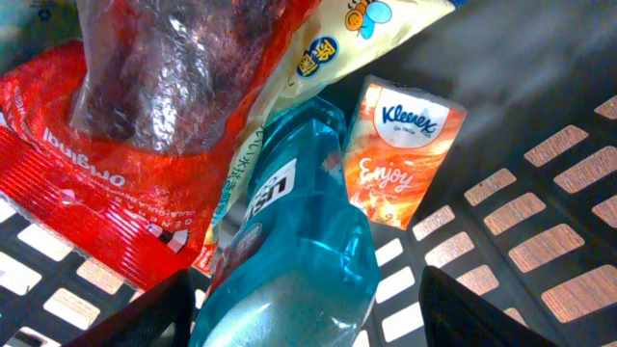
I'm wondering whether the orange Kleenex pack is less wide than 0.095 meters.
yes

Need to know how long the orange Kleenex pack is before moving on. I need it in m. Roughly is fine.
0.07 meters

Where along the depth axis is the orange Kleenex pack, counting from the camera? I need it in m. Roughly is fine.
0.15 meters

